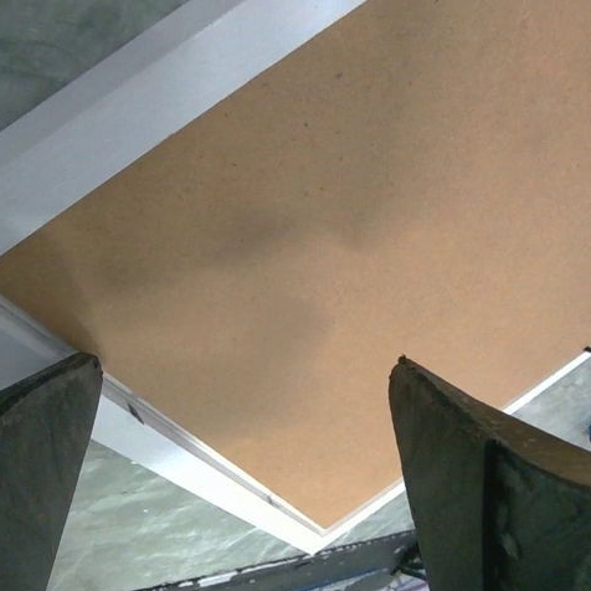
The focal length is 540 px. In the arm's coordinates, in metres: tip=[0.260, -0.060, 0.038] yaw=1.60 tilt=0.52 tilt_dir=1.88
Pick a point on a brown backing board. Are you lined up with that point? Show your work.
Brown backing board: pixel (492, 162)
Going straight down, the gripper lands at: (201, 306)
Offset right in the picture ≈ 0.107 m
Offset up in the picture ≈ 0.026 m
Picture right, in the arm's axes = (cos(yaw), sin(yaw)) = (cos(1.60), sin(1.60)) = (-0.029, 1.000)
Picture up, in the arm's axes = (-sin(yaw), cos(yaw)) = (-1.000, -0.029)
Move = offset right × picture right + offset up × picture up = 0.107 × (-0.029, 1.000) + 0.026 × (-1.000, -0.029) = (-0.029, 0.106) m
Goal = tip + move = (0.260, -0.060) + (-0.029, 0.106) = (0.231, 0.046) m
Distance to move = √((-0.029)² + 0.106²) = 0.110 m
Lined up (within 0.02 m)? 0.110 ≥ 0.02, so no
